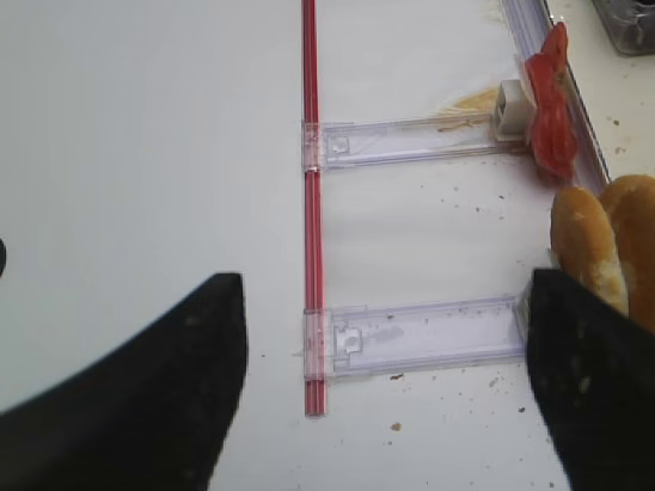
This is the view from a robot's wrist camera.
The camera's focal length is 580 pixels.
Along the approach axis, how far is the red strip ahead of the jaws? Report lengths in mm.
Close to 210mm.
To grab the red strip, do I steer left or right?
Left for the red strip.
